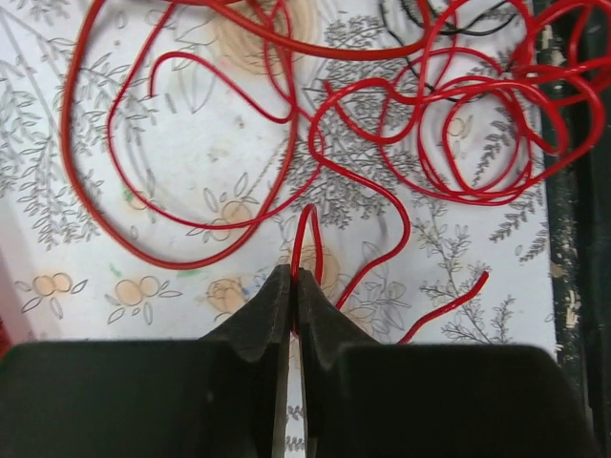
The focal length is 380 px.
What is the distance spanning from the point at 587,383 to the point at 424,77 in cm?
19.8

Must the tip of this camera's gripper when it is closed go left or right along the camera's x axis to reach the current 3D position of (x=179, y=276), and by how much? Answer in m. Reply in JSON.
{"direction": "left", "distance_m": 0.052}

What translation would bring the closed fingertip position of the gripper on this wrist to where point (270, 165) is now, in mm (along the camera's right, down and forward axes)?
(-10, -46, 9)

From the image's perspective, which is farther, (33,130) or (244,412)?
(33,130)

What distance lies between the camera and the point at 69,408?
3.0 cm

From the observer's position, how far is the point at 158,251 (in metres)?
0.164

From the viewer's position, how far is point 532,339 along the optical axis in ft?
0.626

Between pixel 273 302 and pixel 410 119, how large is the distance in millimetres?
100

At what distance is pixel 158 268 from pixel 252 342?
0.104m

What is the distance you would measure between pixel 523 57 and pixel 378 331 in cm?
13.4

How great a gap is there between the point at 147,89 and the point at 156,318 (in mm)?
100

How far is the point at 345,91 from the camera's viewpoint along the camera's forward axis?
14.5cm

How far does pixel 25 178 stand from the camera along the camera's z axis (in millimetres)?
152

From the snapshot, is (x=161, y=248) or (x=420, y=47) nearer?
(x=420, y=47)

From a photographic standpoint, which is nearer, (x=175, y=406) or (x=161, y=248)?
(x=175, y=406)

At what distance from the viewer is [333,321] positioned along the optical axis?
0.091 metres

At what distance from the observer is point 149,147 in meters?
0.153

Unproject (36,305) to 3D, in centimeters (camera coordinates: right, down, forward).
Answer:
(-11.7, 3.3, 16.6)

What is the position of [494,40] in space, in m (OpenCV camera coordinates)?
(0.081, -0.079, 0.153)

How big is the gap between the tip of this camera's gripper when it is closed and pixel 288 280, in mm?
20

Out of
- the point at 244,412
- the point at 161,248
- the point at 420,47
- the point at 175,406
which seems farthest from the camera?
the point at 161,248

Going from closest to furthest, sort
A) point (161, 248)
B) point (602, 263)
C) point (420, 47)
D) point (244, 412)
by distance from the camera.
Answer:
point (244, 412) < point (420, 47) < point (161, 248) < point (602, 263)

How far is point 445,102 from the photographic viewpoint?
158 millimetres

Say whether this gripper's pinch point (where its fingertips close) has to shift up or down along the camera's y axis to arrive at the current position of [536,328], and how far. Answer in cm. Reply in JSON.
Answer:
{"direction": "down", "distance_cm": 3.1}

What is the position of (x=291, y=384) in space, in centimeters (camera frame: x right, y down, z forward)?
(-0.3, 7.6, 18.6)

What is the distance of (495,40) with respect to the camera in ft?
0.501

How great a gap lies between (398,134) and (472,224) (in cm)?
5.6
